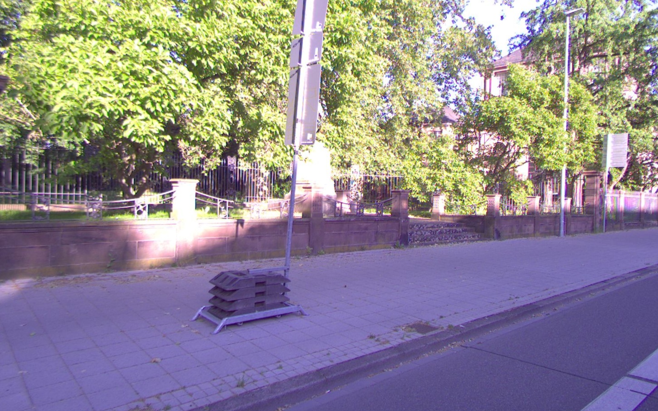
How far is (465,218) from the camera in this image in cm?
1585

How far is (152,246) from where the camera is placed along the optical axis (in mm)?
7621

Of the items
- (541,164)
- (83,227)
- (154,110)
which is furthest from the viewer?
(541,164)

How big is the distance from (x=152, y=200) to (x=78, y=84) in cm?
253

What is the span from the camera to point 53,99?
19.0 feet

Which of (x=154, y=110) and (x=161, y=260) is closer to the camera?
(x=154, y=110)

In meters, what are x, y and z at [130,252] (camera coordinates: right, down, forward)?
(-3.27, 0.75, 7.40)

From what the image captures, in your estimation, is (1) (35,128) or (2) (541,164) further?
(2) (541,164)

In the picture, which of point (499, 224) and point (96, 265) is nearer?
point (96, 265)

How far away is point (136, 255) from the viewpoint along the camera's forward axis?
745 centimetres

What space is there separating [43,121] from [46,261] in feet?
6.45

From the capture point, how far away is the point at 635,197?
981 inches

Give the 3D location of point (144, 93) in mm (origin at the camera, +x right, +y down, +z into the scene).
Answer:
(-2388, -1401, 5799)

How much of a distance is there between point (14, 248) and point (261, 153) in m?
3.94

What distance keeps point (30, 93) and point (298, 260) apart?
5.05 meters

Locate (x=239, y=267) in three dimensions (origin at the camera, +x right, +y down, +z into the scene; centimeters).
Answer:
(-157, 105, 789)

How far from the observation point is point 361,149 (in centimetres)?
3317

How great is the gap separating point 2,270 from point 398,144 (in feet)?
123

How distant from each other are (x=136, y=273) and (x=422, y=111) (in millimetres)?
31593

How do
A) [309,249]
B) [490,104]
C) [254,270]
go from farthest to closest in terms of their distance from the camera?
[490,104], [309,249], [254,270]

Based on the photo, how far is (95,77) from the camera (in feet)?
18.6

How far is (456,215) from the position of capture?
53.0 ft

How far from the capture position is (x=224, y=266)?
7.86 meters
